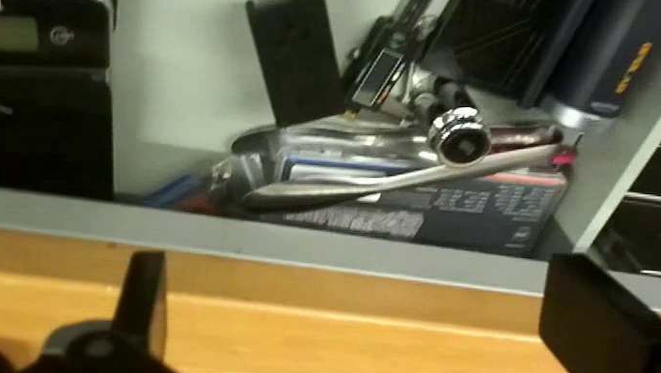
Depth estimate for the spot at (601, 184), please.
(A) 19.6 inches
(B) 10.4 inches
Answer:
A
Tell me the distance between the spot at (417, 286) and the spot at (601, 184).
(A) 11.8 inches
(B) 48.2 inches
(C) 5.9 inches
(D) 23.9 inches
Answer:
C
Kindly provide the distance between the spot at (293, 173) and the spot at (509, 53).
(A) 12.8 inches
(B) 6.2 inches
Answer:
B
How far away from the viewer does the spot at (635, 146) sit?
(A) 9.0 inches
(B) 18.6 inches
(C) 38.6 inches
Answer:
B
